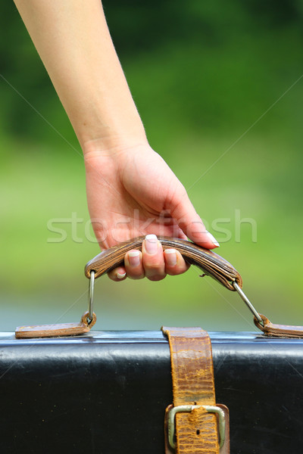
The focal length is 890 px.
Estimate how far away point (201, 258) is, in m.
0.741
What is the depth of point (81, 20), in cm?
88.4
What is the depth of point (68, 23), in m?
0.879
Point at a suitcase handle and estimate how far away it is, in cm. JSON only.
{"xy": [187, 253], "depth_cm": 74.7}
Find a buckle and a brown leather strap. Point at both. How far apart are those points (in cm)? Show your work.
Buckle: pixel (190, 409), depth ≈ 66.2 cm
Brown leather strap: pixel (192, 390), depth ≈ 66.6 cm
Gap across the image ≈ 1.3 cm
Depth gap = 66.6 − 66.2 = 0.4 cm
Distance = √(gap across the image² + depth gap²) = √(1.3² + 0.4²) = 1.4 cm
